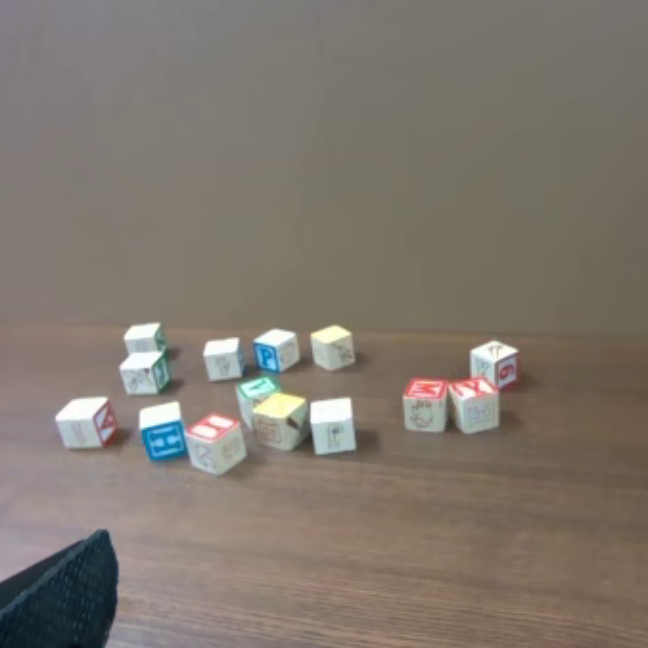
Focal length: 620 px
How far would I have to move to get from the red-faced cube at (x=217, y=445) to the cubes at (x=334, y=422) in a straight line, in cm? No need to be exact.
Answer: About 8 centimeters
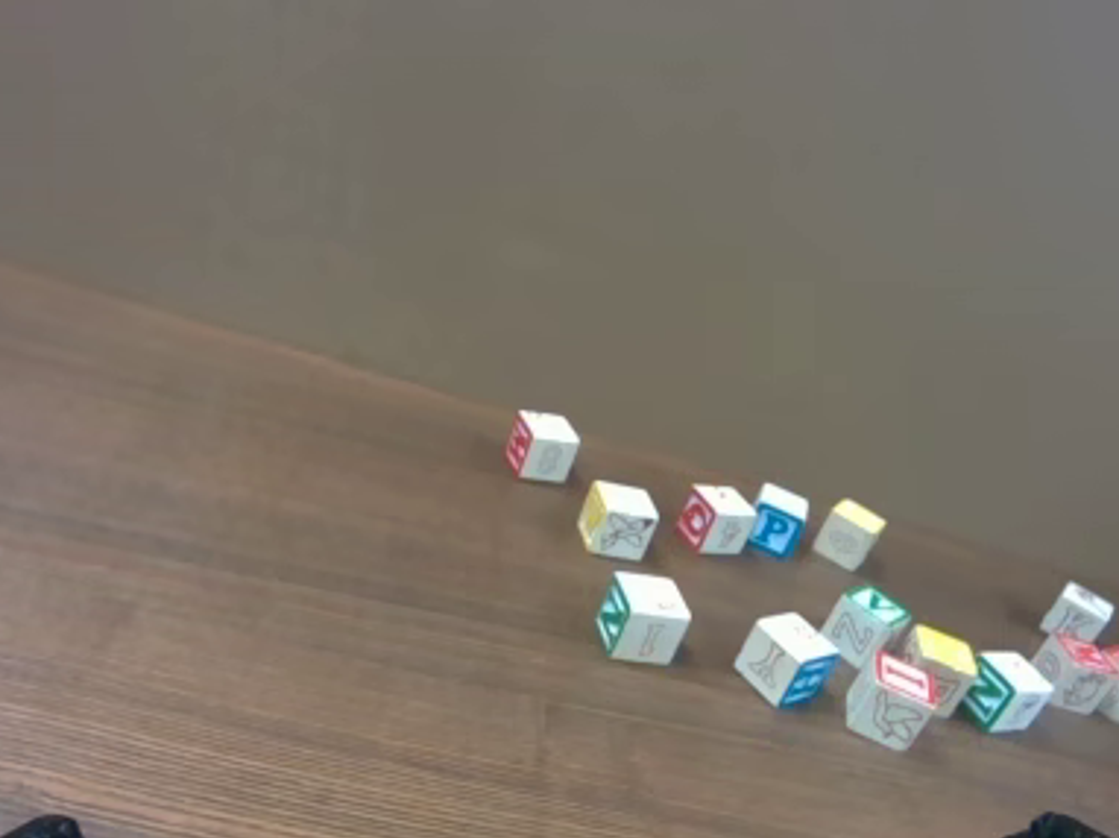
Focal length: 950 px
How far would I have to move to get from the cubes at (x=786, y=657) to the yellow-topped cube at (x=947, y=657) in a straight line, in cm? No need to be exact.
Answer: About 10 centimeters
